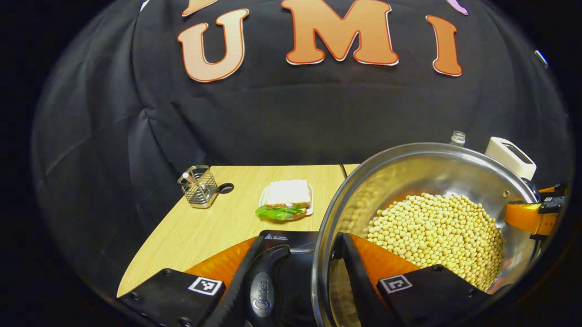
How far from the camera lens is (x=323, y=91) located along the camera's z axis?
18.74 inches

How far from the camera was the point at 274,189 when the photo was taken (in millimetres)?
452

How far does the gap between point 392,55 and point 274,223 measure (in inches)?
23.54

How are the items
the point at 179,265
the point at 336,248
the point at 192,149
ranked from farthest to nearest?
the point at 192,149, the point at 179,265, the point at 336,248

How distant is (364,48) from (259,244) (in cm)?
54.6

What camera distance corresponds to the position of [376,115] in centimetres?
49.6

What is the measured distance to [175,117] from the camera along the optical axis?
59.5cm

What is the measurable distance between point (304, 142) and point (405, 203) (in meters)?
0.443

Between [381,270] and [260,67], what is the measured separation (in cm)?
56.0

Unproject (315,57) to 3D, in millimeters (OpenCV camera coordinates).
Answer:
(66, -328, 416)

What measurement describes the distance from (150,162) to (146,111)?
0.247 meters

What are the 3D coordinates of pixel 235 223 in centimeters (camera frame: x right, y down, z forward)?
(-13.1, 16.2, 39.0)

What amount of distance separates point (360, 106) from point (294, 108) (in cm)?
20.1

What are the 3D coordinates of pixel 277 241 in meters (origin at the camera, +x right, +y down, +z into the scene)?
(-0.028, 0.174, 0.322)

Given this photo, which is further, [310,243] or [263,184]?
[263,184]

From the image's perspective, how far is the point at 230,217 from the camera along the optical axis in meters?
0.409

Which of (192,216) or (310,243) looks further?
(192,216)

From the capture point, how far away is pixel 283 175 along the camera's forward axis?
565 mm

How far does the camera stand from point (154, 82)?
49.4 cm

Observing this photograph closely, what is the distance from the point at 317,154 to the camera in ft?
2.018

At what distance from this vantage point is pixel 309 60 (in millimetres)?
422

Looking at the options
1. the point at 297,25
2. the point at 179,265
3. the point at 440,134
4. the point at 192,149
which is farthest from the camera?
the point at 192,149

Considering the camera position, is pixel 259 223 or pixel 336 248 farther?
pixel 259 223
